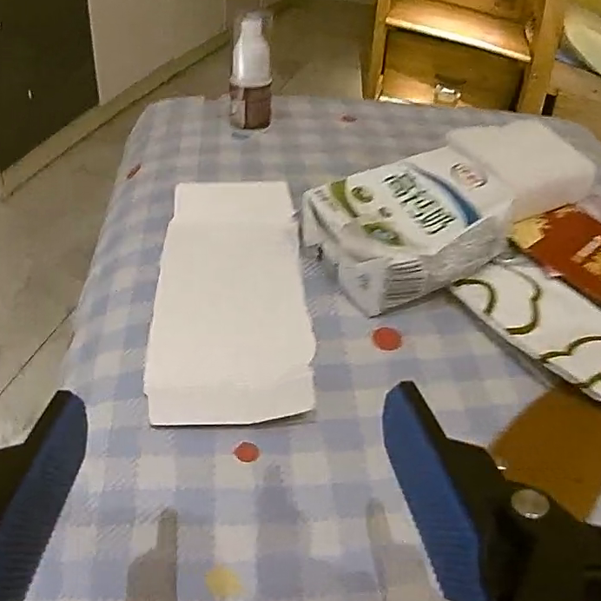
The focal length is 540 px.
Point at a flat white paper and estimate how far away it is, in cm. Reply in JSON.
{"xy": [227, 303], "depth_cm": 26.7}
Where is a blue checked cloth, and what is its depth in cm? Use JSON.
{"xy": [280, 551], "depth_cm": 17.2}
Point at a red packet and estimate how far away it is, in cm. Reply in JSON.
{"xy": [597, 260], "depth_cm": 26.8}
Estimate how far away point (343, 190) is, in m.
0.276
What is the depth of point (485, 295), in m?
0.256
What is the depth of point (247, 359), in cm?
24.0
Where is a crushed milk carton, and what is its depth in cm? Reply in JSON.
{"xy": [401, 225], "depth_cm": 26.5}
